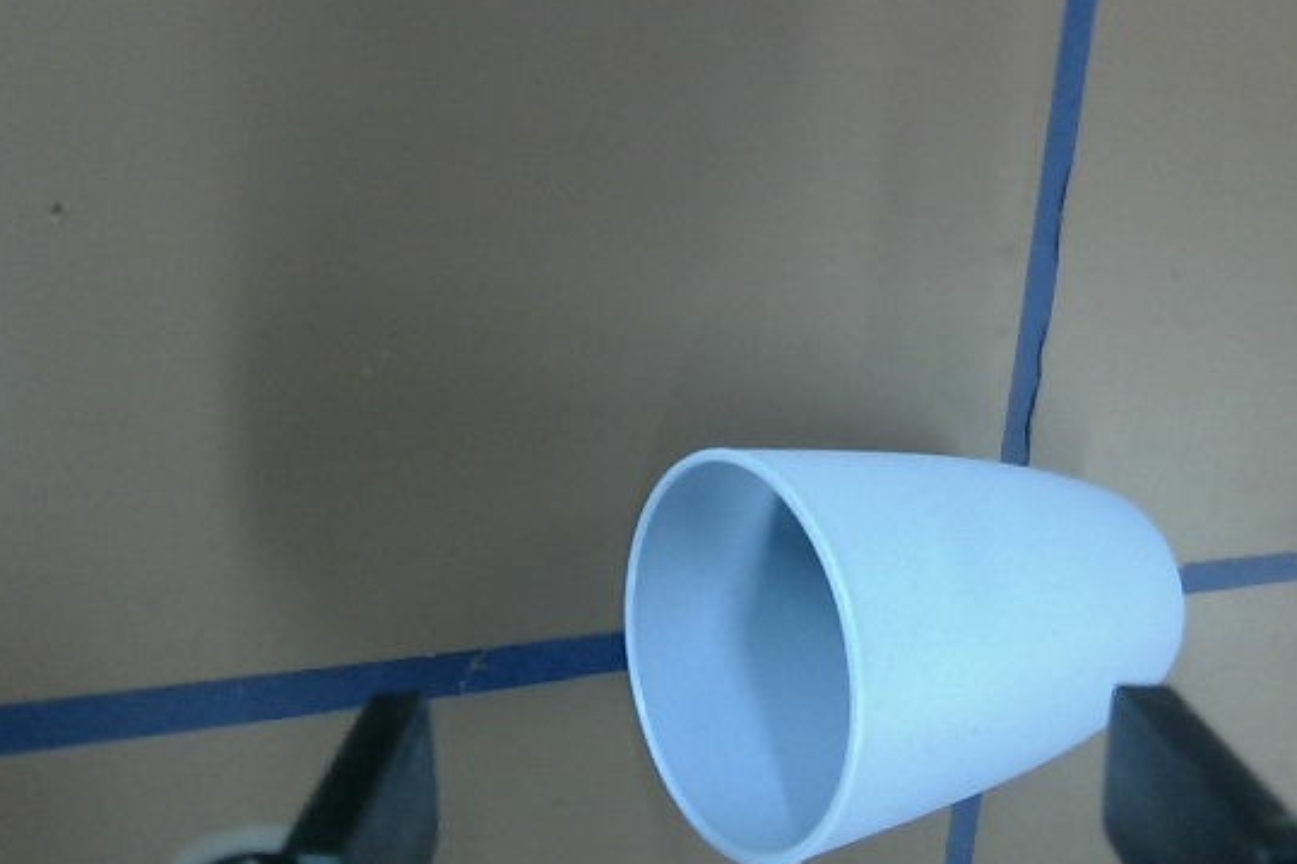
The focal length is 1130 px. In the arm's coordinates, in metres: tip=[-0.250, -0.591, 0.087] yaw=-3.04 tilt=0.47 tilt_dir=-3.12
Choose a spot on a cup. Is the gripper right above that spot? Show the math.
Cup: at (910, 643)
Spot straight below the gripper: (554, 537)
Error right in the image: about 0.036 m
Error up in the image: about -0.002 m
Image right, in the arm's axes = (cos(yaw), sin(yaw)) = (cos(-3.04), sin(-3.04)) = (-0.995, -0.101)
Image up, in the arm's axes = (-sin(yaw), cos(yaw)) = (0.101, -0.995)
Move = error right * image right + error up * image up = 0.036 * (-0.995, -0.101) + (-0.002) * (0.101, -0.995) = (-0.036, -0.002) m
New position = tip + move = (-0.250, -0.591) + (-0.036, -0.002) = (-0.286, -0.593) m
Length of the move = sqrt((-0.036)^2 + (-0.002)^2) = 0.036 m
Lined up (within 0.02 m)? 0.036 >= 0.02, so no
